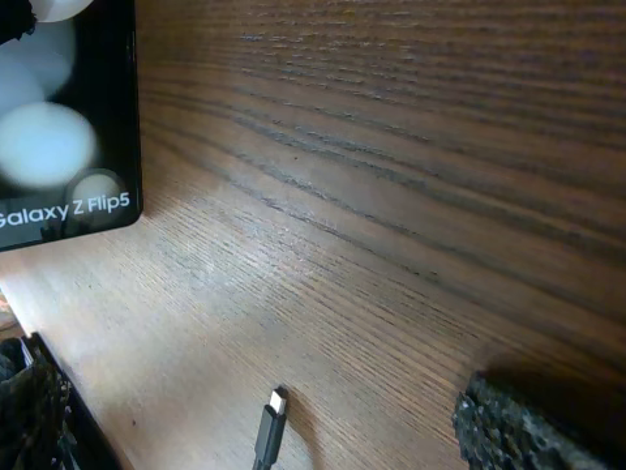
the phone left-right offset from the gripper axis (millimetres; use signs: + is left) = +93
vertical error from the gripper's centerline to the phone, wrist view (millimetres; count up as positive) = +49
